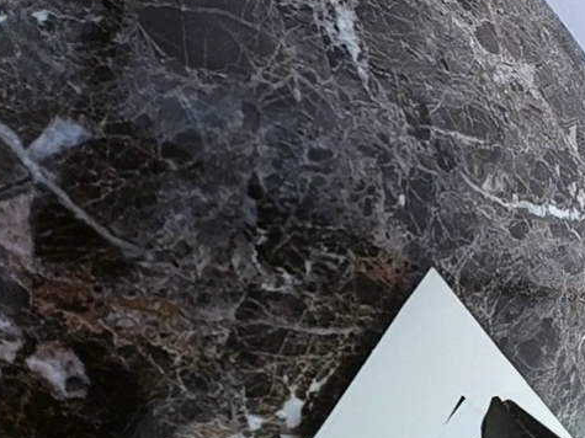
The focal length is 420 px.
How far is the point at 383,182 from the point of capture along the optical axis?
0.435 feet

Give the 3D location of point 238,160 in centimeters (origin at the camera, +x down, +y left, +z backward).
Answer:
(-1.5, 1.4, -11.1)

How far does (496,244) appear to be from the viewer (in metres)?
0.160

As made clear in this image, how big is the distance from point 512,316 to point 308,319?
0.341ft

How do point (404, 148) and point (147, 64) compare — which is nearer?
point (147, 64)

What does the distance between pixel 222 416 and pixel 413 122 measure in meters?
0.112

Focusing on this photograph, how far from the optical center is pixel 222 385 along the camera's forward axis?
0.108 meters

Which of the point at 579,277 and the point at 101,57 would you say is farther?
the point at 579,277

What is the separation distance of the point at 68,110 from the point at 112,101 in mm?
11

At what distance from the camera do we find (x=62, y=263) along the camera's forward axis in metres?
0.091

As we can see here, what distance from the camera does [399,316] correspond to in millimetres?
133

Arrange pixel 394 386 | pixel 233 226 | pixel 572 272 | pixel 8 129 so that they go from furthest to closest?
1. pixel 572 272
2. pixel 394 386
3. pixel 233 226
4. pixel 8 129

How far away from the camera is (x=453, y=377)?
0.144m

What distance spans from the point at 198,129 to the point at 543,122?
0.550ft

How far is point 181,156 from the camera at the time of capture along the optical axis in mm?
104

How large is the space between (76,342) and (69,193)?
36 millimetres

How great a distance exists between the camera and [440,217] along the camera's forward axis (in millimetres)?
144

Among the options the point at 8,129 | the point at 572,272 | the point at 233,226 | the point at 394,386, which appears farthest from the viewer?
the point at 572,272

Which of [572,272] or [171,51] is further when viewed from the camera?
[572,272]

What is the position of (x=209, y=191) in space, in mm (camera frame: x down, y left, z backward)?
(-7, 21, -108)

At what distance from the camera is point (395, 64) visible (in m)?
0.136

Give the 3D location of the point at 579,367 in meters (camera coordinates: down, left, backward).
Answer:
(0.091, -0.171, -0.203)

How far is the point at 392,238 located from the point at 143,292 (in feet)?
0.257
